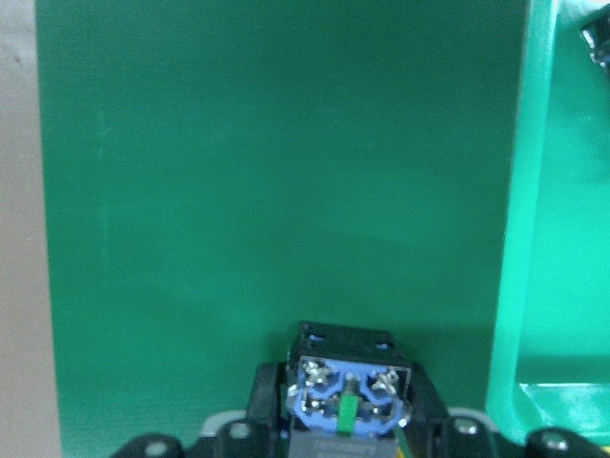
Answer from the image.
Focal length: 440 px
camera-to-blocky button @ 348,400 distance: 12.3 cm
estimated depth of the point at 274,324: 14.4 cm
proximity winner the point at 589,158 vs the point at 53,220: The point at 53,220
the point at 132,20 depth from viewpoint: 12.8 cm
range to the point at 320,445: 11.9 cm
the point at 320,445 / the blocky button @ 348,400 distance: 1.4 cm
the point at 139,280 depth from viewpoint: 13.8 cm
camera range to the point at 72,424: 14.5 cm
